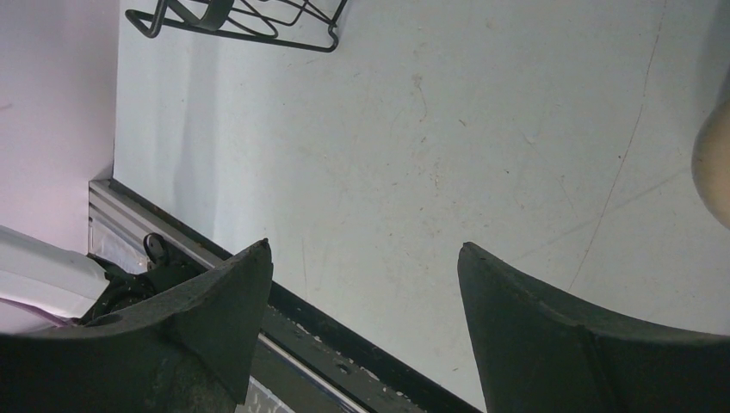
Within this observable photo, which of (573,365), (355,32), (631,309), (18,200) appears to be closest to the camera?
(573,365)

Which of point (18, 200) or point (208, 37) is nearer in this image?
point (208, 37)

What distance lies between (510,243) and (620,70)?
146 millimetres

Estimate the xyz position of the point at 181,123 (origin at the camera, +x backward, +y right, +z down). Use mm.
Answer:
(-508, -257, -115)

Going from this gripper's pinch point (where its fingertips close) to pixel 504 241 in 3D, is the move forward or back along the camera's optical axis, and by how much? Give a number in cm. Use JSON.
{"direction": "forward", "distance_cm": 16.0}

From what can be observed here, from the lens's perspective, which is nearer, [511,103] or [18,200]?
[511,103]

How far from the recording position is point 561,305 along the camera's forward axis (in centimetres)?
8.5

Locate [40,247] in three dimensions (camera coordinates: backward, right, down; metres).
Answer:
(-0.382, -0.341, 0.042)

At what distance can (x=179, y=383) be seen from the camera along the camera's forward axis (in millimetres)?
76

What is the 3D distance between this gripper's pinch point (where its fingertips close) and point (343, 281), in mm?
264

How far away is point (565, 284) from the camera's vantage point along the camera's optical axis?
0.29m

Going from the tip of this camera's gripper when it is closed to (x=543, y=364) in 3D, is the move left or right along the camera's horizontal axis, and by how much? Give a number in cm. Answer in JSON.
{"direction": "right", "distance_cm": 3.9}

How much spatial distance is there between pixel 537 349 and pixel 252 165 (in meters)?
0.42

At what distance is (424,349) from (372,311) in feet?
0.21

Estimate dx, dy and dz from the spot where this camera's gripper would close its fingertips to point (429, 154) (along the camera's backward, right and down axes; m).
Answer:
(-0.182, 0.057, -0.063)

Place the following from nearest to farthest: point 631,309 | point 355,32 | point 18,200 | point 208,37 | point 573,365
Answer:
point 573,365, point 631,309, point 355,32, point 208,37, point 18,200

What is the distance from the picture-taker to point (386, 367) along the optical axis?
15.62 inches

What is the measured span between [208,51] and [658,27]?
452mm

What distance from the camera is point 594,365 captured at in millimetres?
61

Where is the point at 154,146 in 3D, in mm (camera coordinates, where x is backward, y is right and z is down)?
(-551, -319, -90)

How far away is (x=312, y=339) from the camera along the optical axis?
440mm

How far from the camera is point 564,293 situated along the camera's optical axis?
0.09m

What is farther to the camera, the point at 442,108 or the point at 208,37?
the point at 208,37

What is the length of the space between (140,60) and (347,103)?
372mm

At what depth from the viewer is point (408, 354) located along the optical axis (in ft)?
1.23

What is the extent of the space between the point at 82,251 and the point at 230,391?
2.594 ft

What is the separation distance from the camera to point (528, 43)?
27.8cm
